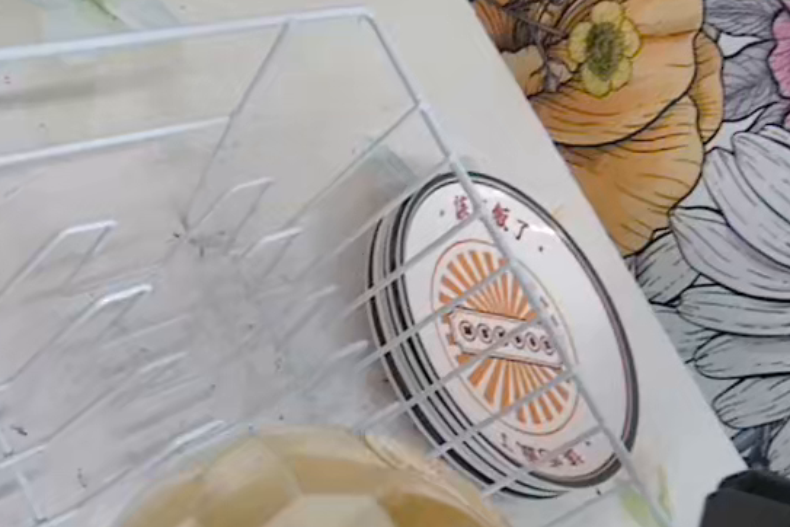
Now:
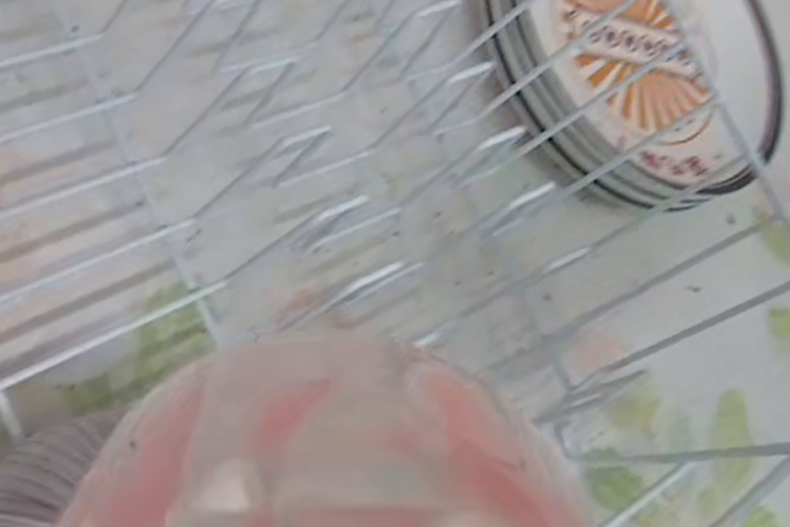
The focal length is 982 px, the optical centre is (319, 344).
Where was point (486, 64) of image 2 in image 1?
[373, 362]
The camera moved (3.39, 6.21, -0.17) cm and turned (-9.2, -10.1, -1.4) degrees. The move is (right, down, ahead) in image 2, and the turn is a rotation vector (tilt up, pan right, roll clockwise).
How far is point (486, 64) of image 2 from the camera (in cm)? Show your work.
In image 1: (373, 362)
Lens distortion: small, but non-square pixels can throw off triangulation
Estimated depth ≈ 49.9 cm
